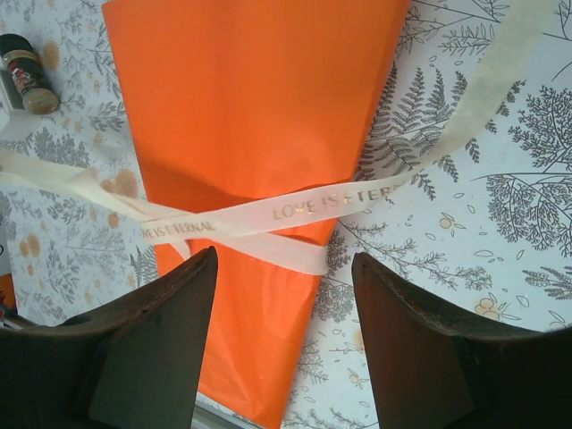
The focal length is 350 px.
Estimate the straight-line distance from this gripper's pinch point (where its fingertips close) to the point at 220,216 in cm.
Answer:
14.4

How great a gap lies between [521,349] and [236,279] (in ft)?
0.916

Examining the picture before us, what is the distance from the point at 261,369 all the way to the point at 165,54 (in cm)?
29.8

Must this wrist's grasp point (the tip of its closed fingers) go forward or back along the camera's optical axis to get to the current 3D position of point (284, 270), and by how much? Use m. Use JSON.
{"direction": "forward", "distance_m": 0.131}

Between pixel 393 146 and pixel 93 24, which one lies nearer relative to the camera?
pixel 393 146

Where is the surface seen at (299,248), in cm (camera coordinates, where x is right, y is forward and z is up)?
(0.9, 26.5, -2.7)

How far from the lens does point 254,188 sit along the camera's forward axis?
276 mm

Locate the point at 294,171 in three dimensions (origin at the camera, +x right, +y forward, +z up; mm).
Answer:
(5, 253, 30)

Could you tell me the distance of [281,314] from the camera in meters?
0.294

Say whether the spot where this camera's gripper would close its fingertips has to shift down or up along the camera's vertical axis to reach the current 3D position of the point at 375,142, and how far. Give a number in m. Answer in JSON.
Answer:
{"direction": "up", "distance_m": 0.073}

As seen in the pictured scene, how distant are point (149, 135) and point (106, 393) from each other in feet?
1.040

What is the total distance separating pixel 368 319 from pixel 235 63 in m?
0.220

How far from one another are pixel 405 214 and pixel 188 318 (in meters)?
0.199

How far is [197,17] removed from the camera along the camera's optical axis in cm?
28.1

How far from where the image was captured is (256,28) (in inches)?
9.64

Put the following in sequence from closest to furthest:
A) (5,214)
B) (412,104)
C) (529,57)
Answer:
(529,57)
(412,104)
(5,214)

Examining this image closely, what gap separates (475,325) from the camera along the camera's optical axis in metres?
0.071

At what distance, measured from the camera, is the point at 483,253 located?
0.789 ft

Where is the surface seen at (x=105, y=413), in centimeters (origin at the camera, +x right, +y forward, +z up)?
(-3.4, 6.5, -3.8)

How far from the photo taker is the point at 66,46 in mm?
450

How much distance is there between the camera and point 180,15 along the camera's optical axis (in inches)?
11.50

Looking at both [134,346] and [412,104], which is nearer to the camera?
[134,346]

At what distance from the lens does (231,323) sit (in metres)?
0.326

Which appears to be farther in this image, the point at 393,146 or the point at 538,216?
the point at 393,146

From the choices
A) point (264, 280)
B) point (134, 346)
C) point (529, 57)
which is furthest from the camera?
point (264, 280)

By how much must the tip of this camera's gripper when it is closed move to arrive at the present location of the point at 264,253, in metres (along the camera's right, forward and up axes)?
(-0.016, 0.129, -0.013)

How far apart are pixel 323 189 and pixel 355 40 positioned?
97mm
